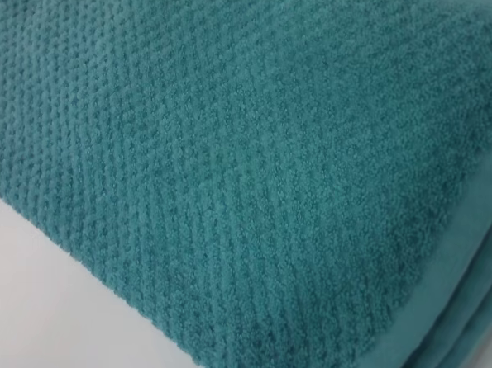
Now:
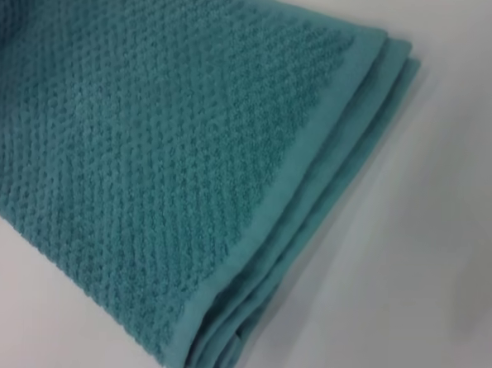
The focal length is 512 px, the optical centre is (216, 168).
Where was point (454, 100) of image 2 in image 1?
out of view
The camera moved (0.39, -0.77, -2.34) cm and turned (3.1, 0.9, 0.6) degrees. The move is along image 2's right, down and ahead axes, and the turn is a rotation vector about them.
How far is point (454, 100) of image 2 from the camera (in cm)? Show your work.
In image 1: out of view, so can't triangulate
Depth ≈ 22.9 cm
